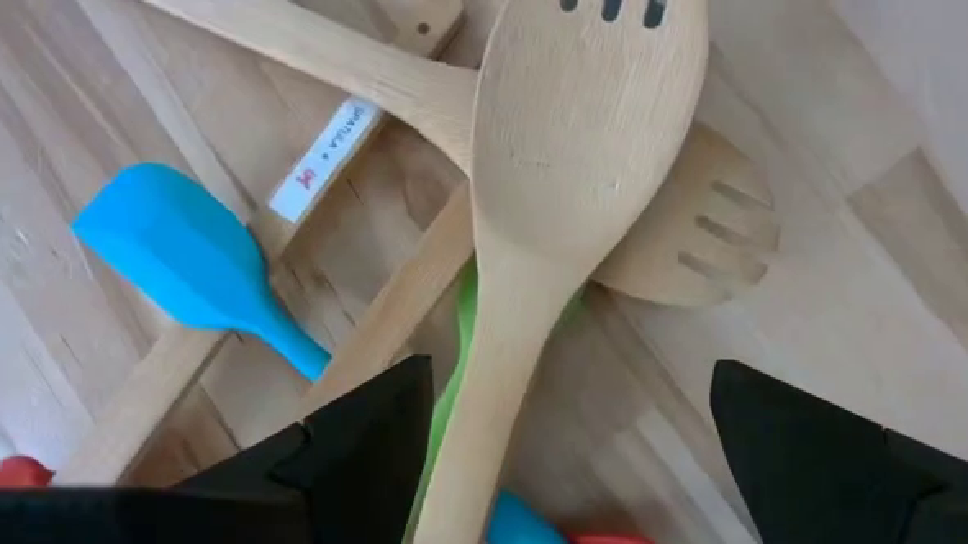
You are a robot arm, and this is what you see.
**Question:** So if I just push forward from here, do I pass within 1.8 centimeters of the slotted wooden spoon? Answer in JSON.
**Answer:** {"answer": false}

**Question:** Looking down the gripper's axis, how far ahead of the tips is the slotted wooden spoon in cm? Answer in JSON.
**Answer:** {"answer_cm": 5.5}

**Question:** In your own frame, how far and which ways do you need to move to touch the small blue spatula at (189,264) in cm? Answer in JSON. Positive means right and down and forward.
**Answer:** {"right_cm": -11.7, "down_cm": -0.9, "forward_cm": 6.3}

**Question:** how far left or right do the fingers have to go to be in line with the wooden fork-like spatula at (713,238)
Give it in cm. Answer in JSON. Positive means right.
**Answer:** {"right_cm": 4.4}

**Question:** I need the approach-axis distance from the fingertips to the wooden fork-like spatula at (713,238). Give it in cm. Answer in JSON.
**Answer:** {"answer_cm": 5.6}

**Question:** To center the gripper's aim on the wooden fork-like spatula at (713,238), which vertical direction in the camera picture? Answer in JSON.
**Answer:** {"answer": "up"}

